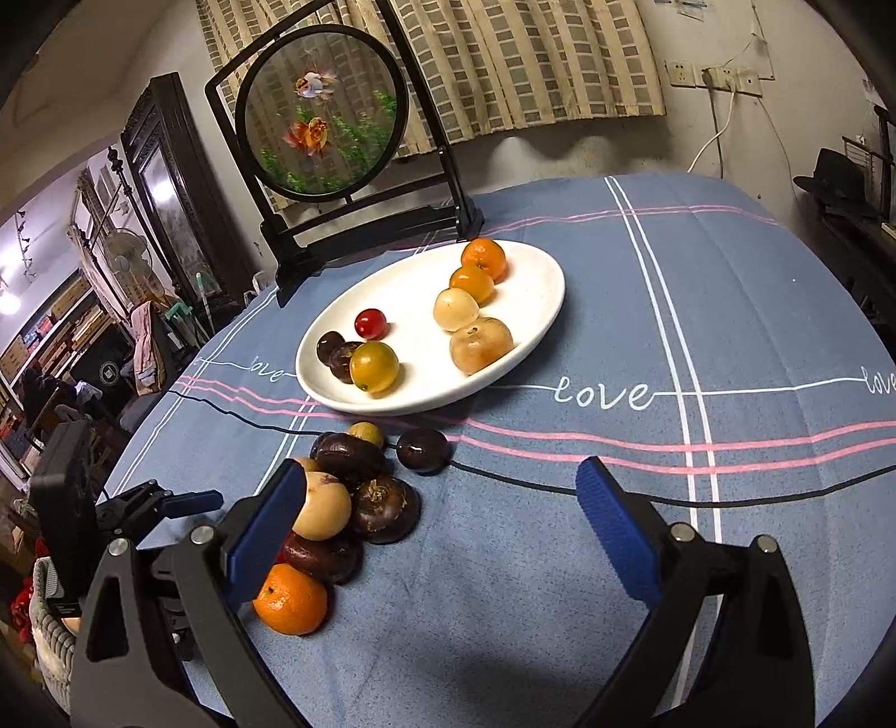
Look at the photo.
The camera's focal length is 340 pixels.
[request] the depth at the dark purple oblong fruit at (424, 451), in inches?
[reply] 7.9 inches.
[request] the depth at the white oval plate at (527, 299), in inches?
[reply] 11.9 inches.
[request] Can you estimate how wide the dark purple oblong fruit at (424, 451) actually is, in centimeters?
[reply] 3.3 centimeters.
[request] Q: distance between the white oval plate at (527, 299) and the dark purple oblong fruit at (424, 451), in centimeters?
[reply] 17.3 centimeters.
